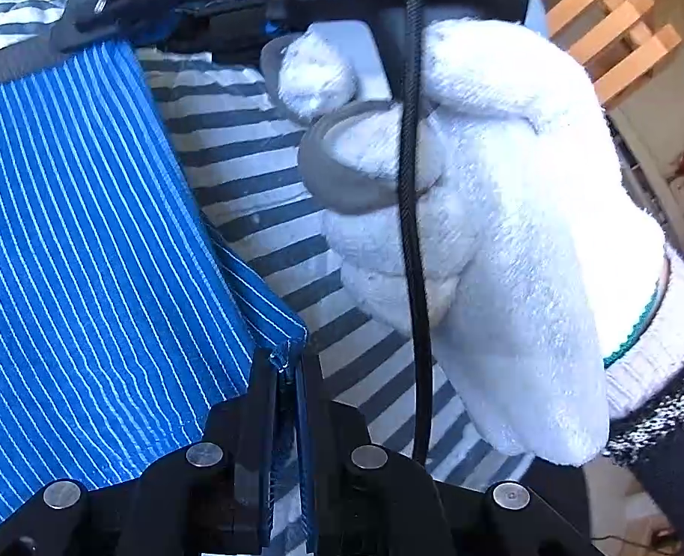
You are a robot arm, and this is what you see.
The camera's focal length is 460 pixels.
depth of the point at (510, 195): 117 mm
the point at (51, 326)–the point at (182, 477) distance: 93 mm
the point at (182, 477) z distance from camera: 70 mm
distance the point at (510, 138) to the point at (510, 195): 15 mm
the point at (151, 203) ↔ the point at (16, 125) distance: 67 mm
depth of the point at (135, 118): 160 mm
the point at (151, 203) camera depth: 155 mm
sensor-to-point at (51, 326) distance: 131 mm
